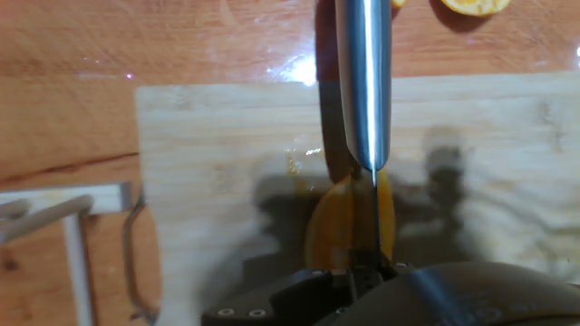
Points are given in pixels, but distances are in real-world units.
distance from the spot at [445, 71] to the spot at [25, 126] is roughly 297 mm
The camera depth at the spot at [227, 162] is 277 mm.
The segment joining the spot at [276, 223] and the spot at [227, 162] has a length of 53 mm.
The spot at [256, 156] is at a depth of 277 mm.
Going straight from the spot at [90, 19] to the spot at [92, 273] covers 180 mm.
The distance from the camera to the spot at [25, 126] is 288 mm.
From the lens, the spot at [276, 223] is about 282 mm away.
